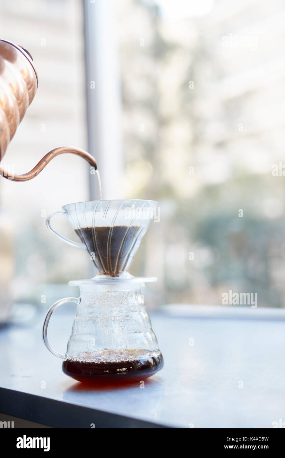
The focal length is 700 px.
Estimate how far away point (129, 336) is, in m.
0.851
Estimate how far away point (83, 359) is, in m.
0.839
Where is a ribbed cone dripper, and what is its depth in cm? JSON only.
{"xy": [111, 230], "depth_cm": 84.0}
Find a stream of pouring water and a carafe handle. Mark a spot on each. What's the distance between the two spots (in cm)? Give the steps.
Stream of pouring water: pixel (99, 184), depth ≈ 84.3 cm
Carafe handle: pixel (47, 320), depth ≈ 85.5 cm
Gap in the image plane ≈ 17.9 cm
Depth gap = 85.5 − 84.3 = 1.2 cm
Straight-line distance = √(gap in the image plane² + depth gap²) = √(17.9² + 1.2²) = 17.9 cm
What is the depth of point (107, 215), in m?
0.838
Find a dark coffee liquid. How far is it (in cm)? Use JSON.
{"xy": [114, 368], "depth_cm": 82.3}
